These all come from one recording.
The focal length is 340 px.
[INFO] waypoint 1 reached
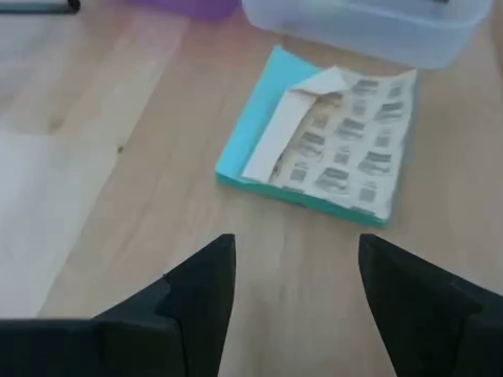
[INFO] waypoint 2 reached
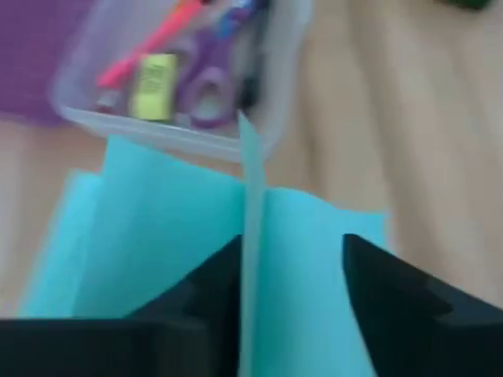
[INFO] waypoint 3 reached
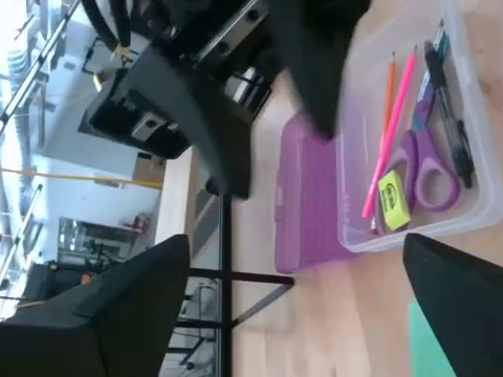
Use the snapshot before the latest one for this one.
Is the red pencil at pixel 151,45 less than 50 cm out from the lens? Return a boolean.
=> True
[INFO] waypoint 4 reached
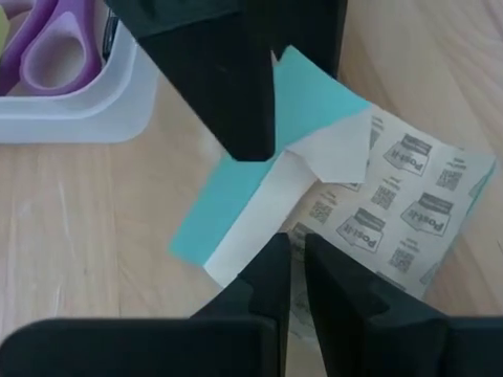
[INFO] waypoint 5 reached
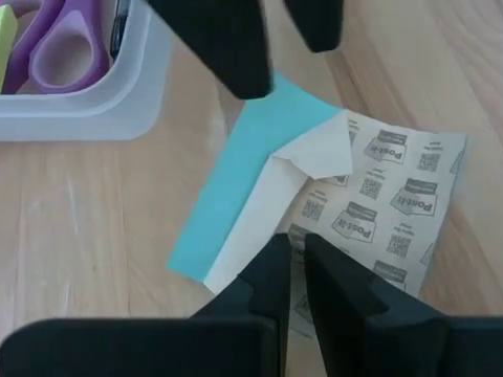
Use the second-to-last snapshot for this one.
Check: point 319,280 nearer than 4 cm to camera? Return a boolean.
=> False
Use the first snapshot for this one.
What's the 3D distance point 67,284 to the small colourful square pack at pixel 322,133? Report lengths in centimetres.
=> ~13.0 cm
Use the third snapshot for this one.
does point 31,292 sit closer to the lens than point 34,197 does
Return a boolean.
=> True
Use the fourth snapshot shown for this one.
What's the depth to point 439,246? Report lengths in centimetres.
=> The depth is 9.5 cm.
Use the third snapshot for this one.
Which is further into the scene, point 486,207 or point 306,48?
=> Point 486,207 is the more distant one.
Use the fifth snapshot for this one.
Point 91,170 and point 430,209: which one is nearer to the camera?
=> That would be point 430,209.
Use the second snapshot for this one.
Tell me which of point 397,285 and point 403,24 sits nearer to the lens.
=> Point 397,285 is closer to the camera.
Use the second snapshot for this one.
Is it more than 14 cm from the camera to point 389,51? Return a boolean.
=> True
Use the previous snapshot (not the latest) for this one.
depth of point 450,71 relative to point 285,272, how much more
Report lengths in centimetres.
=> Around 3.4 cm deeper.
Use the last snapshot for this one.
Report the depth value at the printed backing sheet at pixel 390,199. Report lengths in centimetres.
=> The printed backing sheet at pixel 390,199 sits about 10.3 cm away.
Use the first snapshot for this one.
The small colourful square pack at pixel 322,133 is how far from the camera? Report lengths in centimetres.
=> The depth is 15.7 cm.
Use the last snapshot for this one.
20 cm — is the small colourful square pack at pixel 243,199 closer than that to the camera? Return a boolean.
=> True
